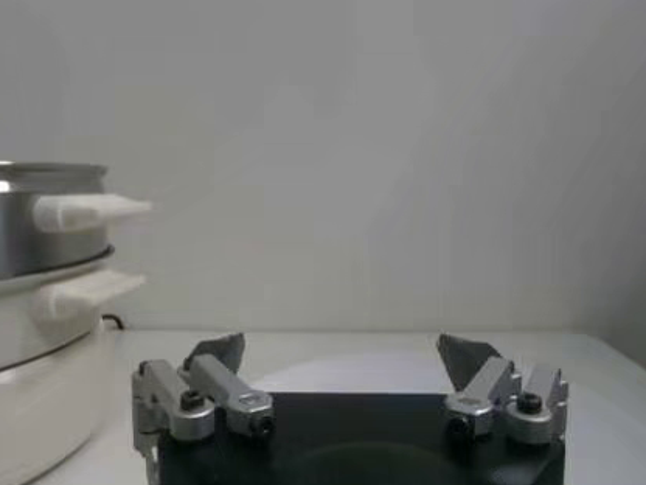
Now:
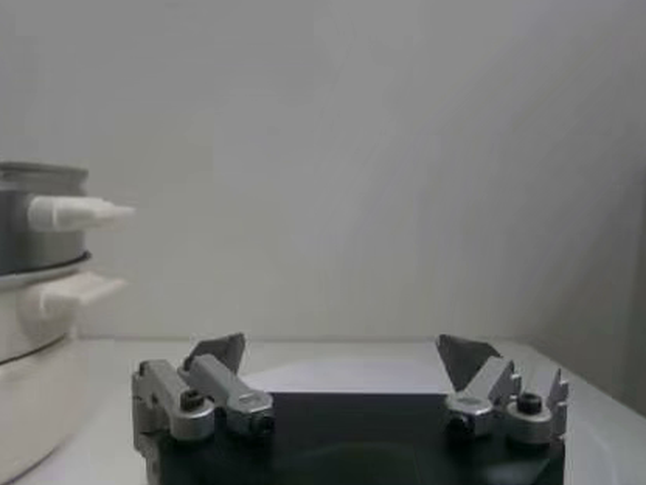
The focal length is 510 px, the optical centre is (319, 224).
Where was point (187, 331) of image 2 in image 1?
[228, 322]
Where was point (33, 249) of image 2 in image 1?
[47, 249]
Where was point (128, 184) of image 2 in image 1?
[165, 175]
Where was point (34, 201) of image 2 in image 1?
[39, 202]
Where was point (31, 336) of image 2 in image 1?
[47, 337]
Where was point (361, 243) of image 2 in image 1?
[404, 229]
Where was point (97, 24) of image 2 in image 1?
[128, 14]
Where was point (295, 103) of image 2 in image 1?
[331, 84]
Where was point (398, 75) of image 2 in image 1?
[441, 47]
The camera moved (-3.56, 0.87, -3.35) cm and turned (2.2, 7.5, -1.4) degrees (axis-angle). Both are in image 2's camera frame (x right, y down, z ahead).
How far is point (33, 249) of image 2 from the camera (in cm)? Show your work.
Match in image 1: (47, 249)
Lens distortion: small
With the camera's turn undone = (47, 249) rotated by (-2.2, -7.5, 1.4) degrees = (-47, 264)
Parallax in x = -47 - 33 = -80 px
Pixels from centre = -47 - 319 = -366 px
Depth = (focal length * move right - pixels from centre * move ahead) / parallax = (510 * (-3.56) - (-366) * (-3.35)) / (-80) = (-1815.6 - 1226.1) / (-80) = -3041.7 / (-80) = 38.0 cm
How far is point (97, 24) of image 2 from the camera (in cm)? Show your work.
Match in image 1: (128, 14)
Lens distortion: small
With the camera's turn undone = (128, 14) rotated by (-2.2, -7.5, 1.4) degrees = (57, 19)
Parallax in x = 57 - 97 = -40 px
Pixels from centre = 57 - 319 = -262 px
Depth = (focal length * move right - pixels from centre * move ahead) / parallax = (510 * (-3.56) - (-262) * (-3.35)) / (-40) = (-1815.6 - 877.7) / (-40) = -2693.3 / (-40) = 67.3 cm
